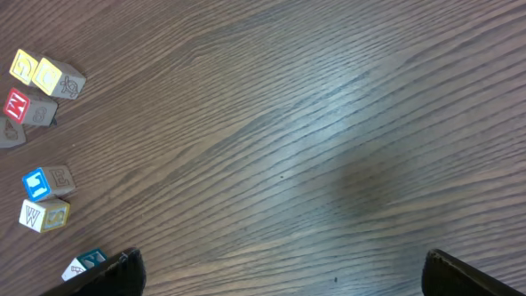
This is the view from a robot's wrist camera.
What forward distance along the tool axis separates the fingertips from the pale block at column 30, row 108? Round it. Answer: That'd be 23 cm.
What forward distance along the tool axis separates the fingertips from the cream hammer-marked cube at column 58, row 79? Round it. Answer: That'd be 23 cm.
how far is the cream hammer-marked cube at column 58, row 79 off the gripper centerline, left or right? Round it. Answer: Close to 23 cm left.
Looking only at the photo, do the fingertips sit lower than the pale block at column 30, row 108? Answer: Yes.
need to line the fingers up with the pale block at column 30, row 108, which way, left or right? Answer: Left, as far as I can tell.
